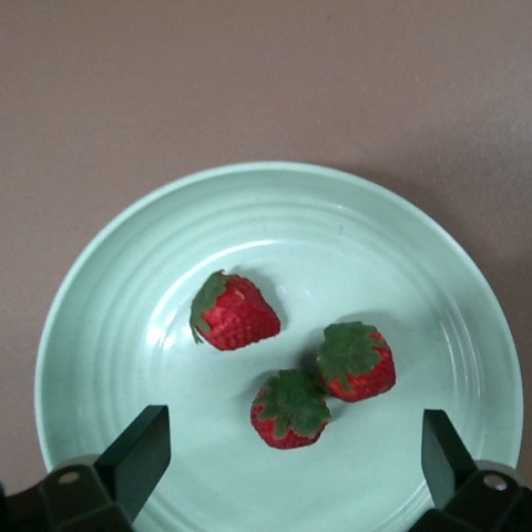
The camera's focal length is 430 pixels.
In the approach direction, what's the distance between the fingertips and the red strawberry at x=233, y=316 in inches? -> About 0.2 inches.
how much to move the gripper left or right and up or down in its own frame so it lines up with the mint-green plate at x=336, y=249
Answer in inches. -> Right 0.6 inches, up 2.7 inches.
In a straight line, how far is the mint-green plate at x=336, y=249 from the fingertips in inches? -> About 3.0 inches.
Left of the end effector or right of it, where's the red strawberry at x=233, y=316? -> Left.
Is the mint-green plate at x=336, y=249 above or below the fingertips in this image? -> Above.
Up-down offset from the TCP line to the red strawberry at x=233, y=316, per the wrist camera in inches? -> Up 1.7 inches.
